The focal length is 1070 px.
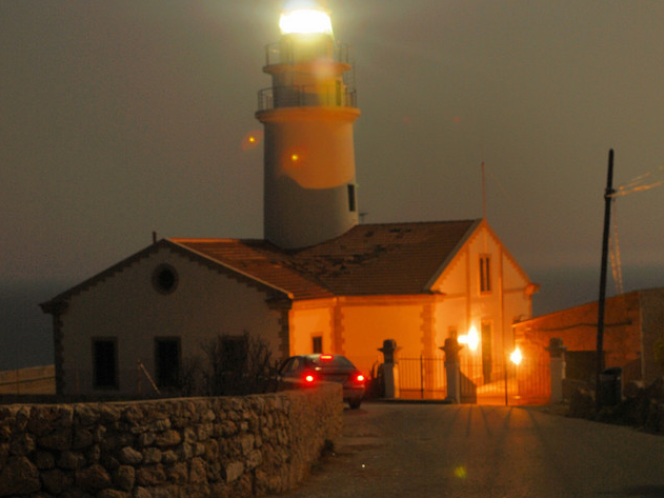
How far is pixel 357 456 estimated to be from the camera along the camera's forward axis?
45.4 feet

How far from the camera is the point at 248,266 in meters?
33.8

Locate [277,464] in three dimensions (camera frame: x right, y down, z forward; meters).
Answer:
(-0.54, 2.15, 10.69)

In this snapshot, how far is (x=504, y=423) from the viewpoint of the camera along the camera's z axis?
753 inches

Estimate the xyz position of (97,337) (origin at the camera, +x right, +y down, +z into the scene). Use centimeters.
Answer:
(-728, 274, 3359)

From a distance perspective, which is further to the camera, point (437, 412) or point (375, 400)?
point (375, 400)

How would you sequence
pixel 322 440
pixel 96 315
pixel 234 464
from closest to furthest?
pixel 234 464 → pixel 322 440 → pixel 96 315

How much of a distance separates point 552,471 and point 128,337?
2253 centimetres

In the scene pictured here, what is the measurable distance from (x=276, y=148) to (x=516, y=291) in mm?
11133

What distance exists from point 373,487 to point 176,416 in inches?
106

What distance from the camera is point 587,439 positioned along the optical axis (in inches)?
644

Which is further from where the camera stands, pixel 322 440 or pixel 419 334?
pixel 419 334

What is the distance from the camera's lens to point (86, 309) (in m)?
33.9

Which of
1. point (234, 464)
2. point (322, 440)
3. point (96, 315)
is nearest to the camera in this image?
point (234, 464)

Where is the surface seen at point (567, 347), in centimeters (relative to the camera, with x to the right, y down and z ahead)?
(775, 326, 3475)

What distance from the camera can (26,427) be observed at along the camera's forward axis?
8.81 metres

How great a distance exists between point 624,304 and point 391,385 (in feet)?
28.2

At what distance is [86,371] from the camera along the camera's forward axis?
110ft

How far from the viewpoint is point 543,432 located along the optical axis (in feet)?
57.5

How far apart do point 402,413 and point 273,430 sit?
10.9m

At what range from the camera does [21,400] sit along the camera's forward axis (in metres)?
15.1

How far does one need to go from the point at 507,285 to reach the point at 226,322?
44.4 ft

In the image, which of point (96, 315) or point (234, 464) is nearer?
point (234, 464)
